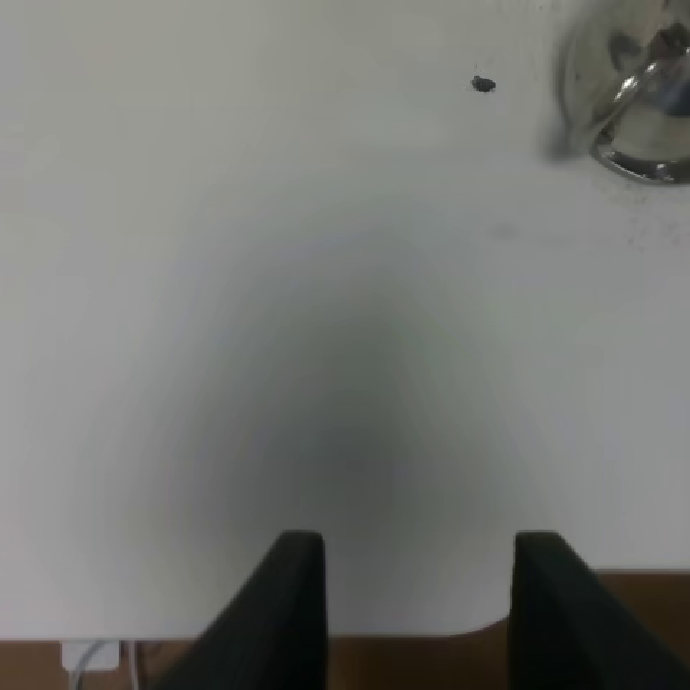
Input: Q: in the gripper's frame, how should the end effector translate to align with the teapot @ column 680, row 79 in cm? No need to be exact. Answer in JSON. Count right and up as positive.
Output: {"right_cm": 11, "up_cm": 4}
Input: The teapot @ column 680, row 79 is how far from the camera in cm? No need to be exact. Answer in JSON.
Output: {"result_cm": 35}
